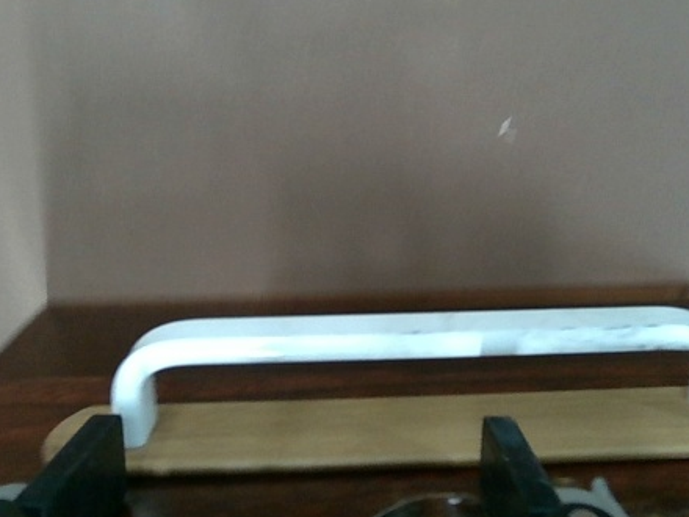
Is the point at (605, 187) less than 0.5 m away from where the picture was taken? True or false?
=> True.
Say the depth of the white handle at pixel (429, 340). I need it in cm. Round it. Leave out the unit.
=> 16
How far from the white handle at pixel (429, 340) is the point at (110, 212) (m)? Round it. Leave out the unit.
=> 0.21
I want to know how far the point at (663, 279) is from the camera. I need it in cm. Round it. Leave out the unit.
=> 32
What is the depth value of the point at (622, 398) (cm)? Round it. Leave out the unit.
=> 18
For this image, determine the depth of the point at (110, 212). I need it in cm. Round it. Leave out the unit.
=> 30
